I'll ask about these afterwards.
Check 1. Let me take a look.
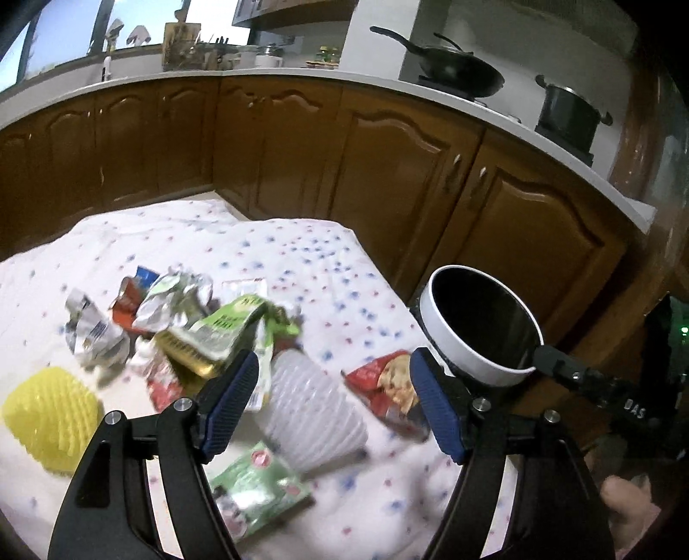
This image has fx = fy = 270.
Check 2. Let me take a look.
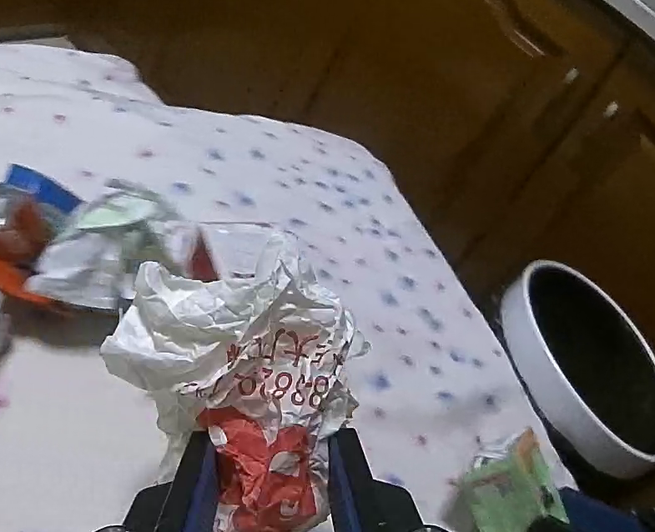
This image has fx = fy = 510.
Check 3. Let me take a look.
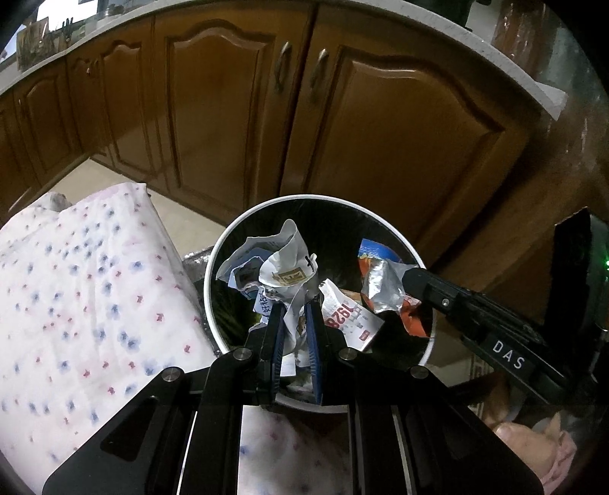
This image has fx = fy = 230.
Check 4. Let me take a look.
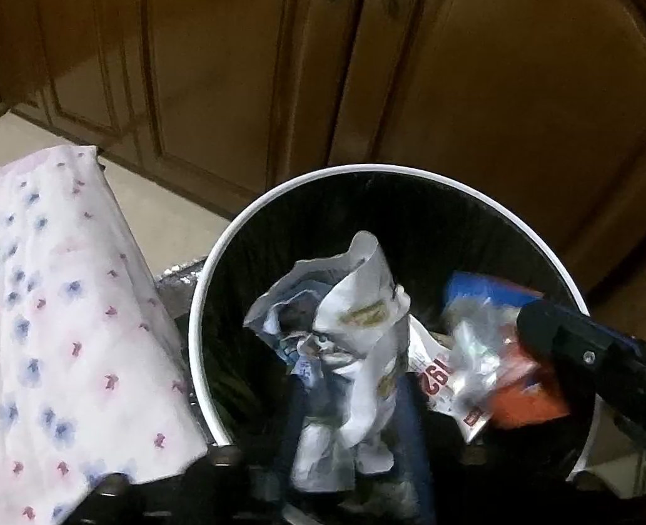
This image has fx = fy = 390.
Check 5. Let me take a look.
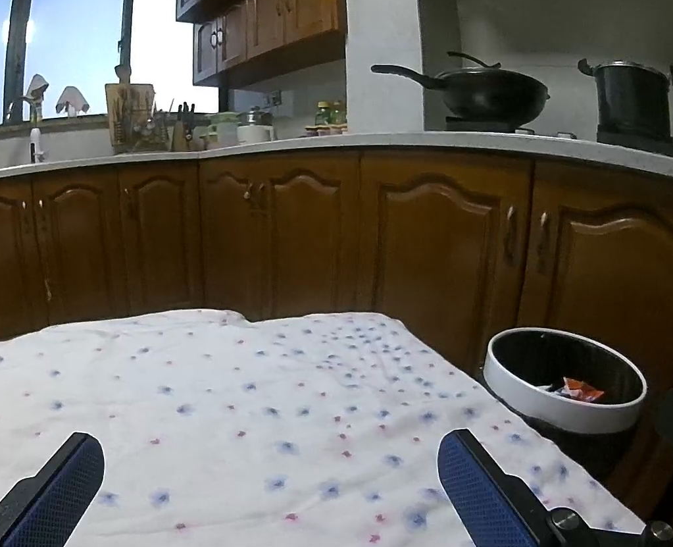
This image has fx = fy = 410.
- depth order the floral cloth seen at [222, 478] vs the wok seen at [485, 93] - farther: wok
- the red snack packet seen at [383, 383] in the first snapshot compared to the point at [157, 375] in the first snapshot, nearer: point at [157, 375] in the first snapshot
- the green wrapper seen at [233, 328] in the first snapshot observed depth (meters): 0.173
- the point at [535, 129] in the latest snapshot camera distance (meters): 1.181
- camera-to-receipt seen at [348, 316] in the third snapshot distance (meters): 0.232
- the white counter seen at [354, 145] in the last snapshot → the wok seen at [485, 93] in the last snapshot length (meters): 0.385
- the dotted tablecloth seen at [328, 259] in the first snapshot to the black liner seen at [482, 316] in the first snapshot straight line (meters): 0.284
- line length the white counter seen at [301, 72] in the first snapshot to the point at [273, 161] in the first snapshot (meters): 0.403
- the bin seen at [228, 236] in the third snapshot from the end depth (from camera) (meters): 0.192
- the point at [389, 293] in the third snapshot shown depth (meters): 0.160
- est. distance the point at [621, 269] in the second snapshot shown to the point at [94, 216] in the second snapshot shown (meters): 0.700
